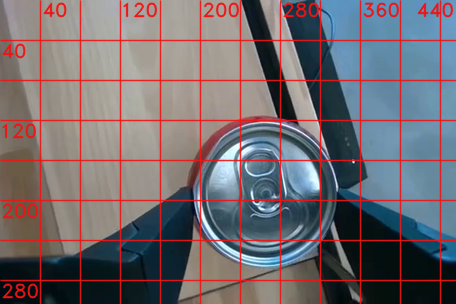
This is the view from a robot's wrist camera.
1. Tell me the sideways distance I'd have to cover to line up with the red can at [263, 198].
Left: 0.3 cm.
